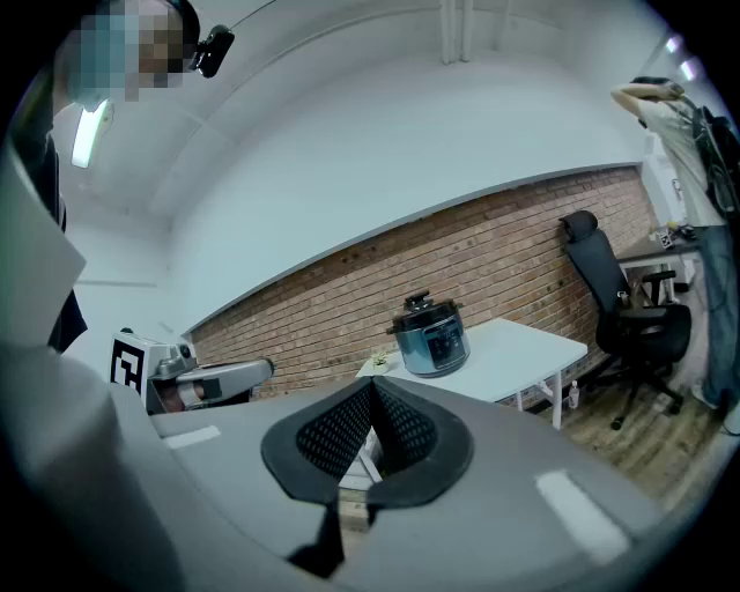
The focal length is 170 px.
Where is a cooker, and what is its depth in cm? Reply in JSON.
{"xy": [429, 335], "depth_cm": 50.0}
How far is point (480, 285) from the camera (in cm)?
87.0
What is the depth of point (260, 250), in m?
1.081
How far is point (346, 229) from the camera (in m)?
0.922
